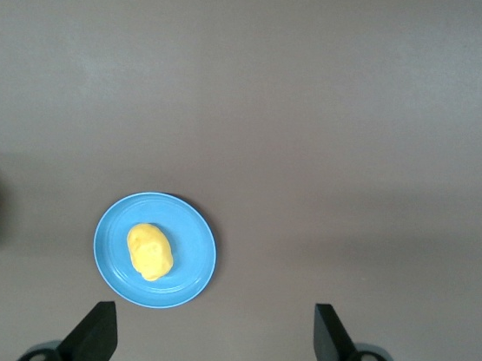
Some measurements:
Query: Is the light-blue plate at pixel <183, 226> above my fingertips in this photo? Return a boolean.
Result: true
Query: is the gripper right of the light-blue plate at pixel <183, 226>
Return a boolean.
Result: true
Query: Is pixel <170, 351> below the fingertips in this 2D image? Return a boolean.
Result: true
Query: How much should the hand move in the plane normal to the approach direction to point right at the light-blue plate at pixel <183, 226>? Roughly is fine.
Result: 8 centimeters to the left / 4 centimeters down
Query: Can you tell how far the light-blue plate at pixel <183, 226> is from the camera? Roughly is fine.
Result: 54 centimeters
